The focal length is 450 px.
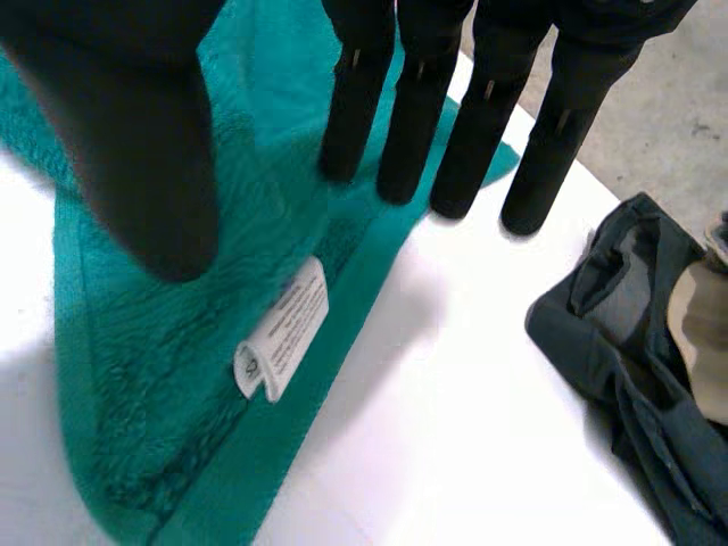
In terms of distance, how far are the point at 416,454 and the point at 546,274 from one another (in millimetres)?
181

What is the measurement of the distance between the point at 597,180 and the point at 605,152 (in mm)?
33

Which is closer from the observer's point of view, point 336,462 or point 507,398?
point 336,462

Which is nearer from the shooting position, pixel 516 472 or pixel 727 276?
pixel 516 472

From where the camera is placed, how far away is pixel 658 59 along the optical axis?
0.478 meters

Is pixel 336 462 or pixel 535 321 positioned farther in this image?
pixel 535 321

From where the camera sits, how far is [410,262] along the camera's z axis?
22.5 centimetres

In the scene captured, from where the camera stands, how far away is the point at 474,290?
0.781 feet

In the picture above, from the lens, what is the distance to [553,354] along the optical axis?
227 mm

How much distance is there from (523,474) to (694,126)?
490 millimetres

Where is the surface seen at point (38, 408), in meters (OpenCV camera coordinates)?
(-0.084, 0.036, 0.115)

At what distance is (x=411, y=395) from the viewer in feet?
0.563

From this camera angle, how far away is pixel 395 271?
0.214 m

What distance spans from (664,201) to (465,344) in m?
0.457

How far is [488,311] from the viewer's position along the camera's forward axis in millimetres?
232

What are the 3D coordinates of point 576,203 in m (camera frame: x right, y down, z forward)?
(0.208, -0.064, 0.430)

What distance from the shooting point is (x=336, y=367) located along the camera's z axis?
162 millimetres
